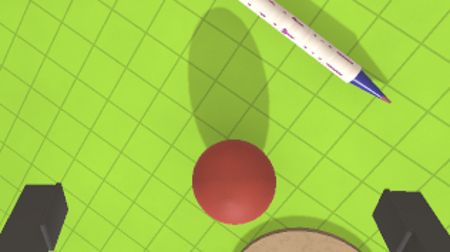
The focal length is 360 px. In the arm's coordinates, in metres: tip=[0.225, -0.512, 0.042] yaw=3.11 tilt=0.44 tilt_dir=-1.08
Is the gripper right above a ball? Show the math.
Ball: pixel (234, 181)
Where the gripper would land: (247, 121)
Error right in the image ≈ -0.001 m
Error up in the image ≈ -0.018 m
Image right, in the arm's axes = (cos(yaw), sin(yaw)) = (cos(3.11), sin(3.11)) = (-1.000, 0.032)
Image up, in the arm's axes = (-sin(yaw), cos(yaw)) = (-0.032, -1.000)
Move = error right * image right + error up * image up = -0.001 * (-1.000, 0.032) + (-0.018) * (-0.032, -1.000) = (0.002, 0.018) m
Goal = tip + move = (0.225, -0.512) + (0.002, 0.018) = (0.227, -0.494) m
Length of the move = sqrt(0.002^2 + 0.018^2) = 0.018 m
Lined up (within 0.02 m)? 0.018 < 0.02, so yes
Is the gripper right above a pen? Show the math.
Pen: pixel (268, 10)
Where the gripper would land: (247, 121)
Error right in the image ≈ 0.009 m
Error up in the image ≈ 0.059 m
Image right, in the arm's axes = (cos(yaw), sin(yaw)) = (cos(3.11), sin(3.11)) = (-1.000, 0.032)
Image up, in the arm's axes = (-sin(yaw), cos(yaw)) = (-0.032, -1.000)
Move = error right * image right + error up * image up = 0.009 * (-1.000, 0.032) + 0.059 * (-0.032, -1.000) = (-0.011, -0.059) m
Goal = tip + move = (0.225, -0.512) + (-0.011, -0.059) = (0.214, -0.571) m
Length of the move = sqrt((-0.011)^2 + (-0.059)^2) = 0.060 m
Lined up (within 0.02 m)? 0.060 >= 0.02, so no
